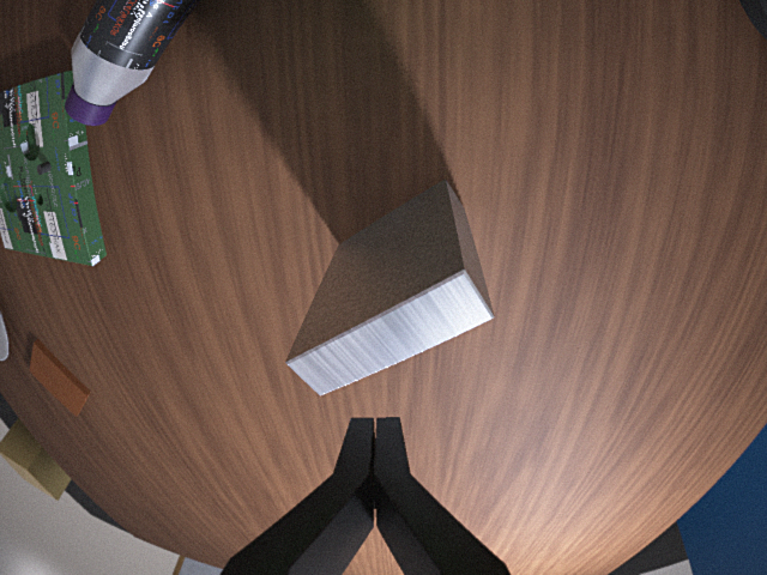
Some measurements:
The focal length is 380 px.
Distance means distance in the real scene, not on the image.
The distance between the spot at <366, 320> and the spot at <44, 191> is 25.6 cm.
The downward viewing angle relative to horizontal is 58°.
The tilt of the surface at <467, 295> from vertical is 89°.
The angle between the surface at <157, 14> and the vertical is 30°.
